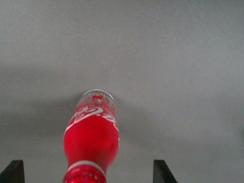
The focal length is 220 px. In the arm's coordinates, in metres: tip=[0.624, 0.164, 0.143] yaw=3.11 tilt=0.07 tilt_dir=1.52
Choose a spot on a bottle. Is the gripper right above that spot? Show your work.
Bottle: pixel (91, 142)
Going straight down, the gripper lands at: (86, 164)
Gap right in the image ≈ 0.003 m
Gap up in the image ≈ 0.009 m
Image right, in the arm's axes = (cos(yaw), sin(yaw)) = (cos(3.11), sin(3.11)) = (-1.000, 0.032)
Image up, in the arm's axes = (-sin(yaw), cos(yaw)) = (-0.032, -1.000)
Move = gap right × image right + gap up × image up = 0.003 × (-1.000, 0.032) + 0.009 × (-0.032, -1.000) = (-0.003, -0.009) m
Goal = tip + move = (0.624, 0.164) + (-0.003, -0.009) = (0.621, 0.155) m
Distance to move = √((-0.003)² + (-0.009)²) = 0.009 m
Lined up (within 0.02 m)? 0.009 < 0.02, so yes
